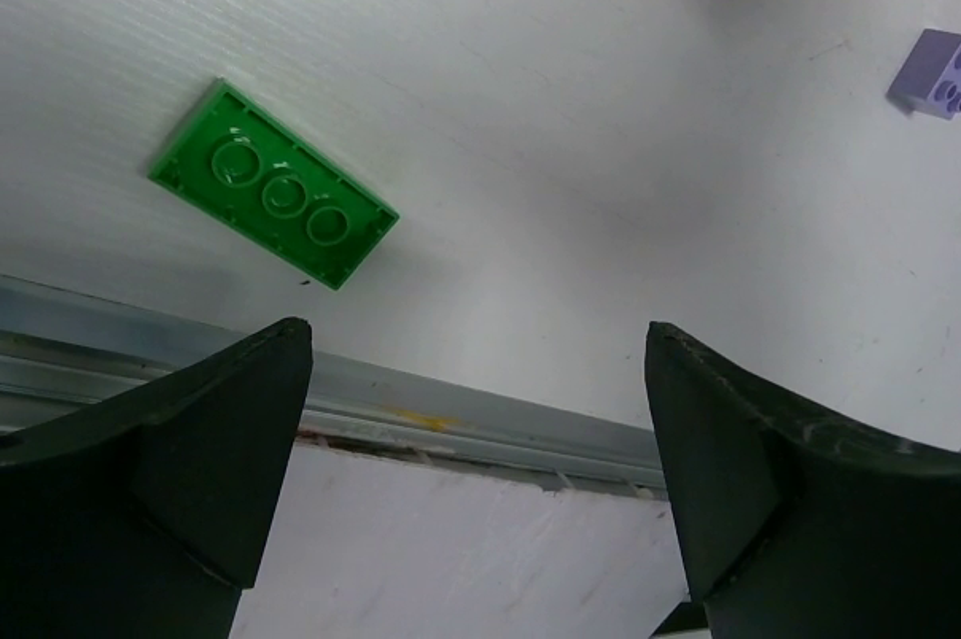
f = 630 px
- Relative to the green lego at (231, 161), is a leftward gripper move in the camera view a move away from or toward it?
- Toward.
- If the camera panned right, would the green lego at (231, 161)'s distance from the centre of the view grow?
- Yes.
